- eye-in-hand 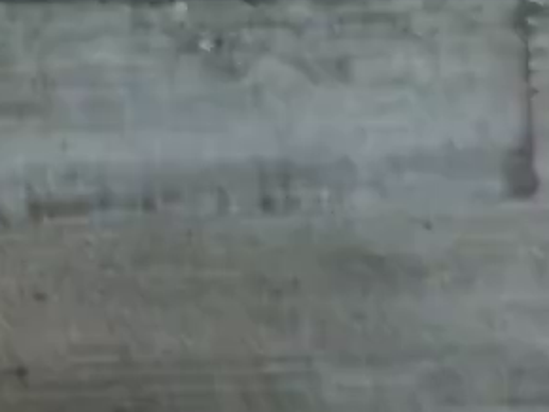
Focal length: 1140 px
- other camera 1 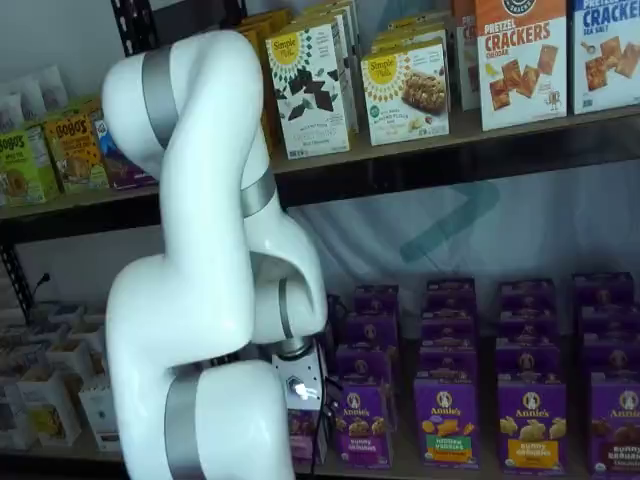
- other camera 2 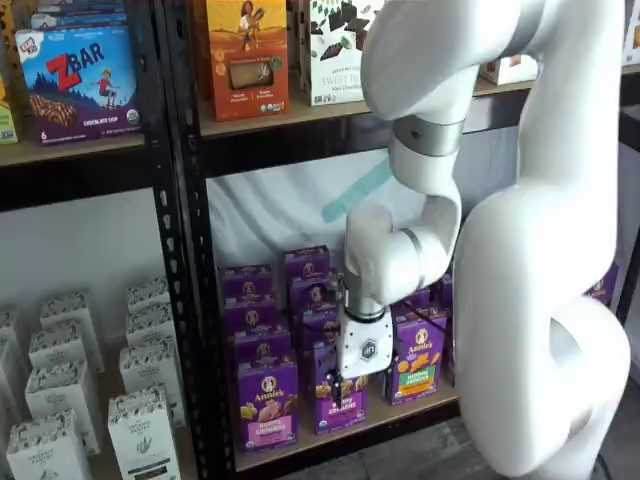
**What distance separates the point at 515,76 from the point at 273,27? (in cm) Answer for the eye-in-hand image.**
10.6

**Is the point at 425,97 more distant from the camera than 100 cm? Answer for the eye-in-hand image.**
no

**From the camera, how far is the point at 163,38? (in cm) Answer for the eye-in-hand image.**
50.0

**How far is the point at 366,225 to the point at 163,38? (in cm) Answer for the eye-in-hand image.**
12.0

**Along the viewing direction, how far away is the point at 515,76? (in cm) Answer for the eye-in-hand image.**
49.7

